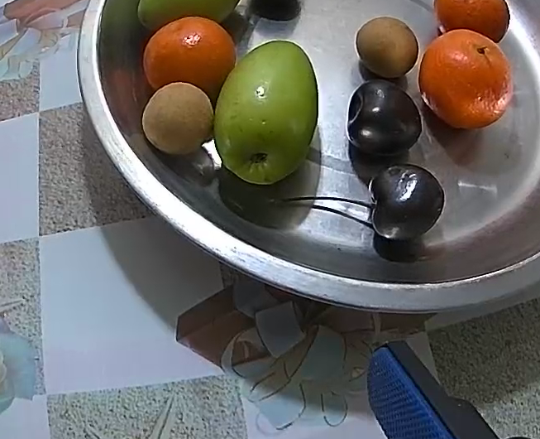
The range from the camera to point <279, 325> is 17.0 centimetres.
In this image, the depth of point <418, 436> is roughly 9.1 centimetres.
Seen from the camera, point <535, 173> lies at a depth of 19.4 centimetres.
Point <154, 407> has a depth from the camera of 15.7 centimetres.
The scene depth at point <143, 302> is 17.2 centimetres.
Point <280, 421> sits 15.7 centimetres from the camera.
Point <21, 162> appears at a camera distance of 19.4 centimetres.
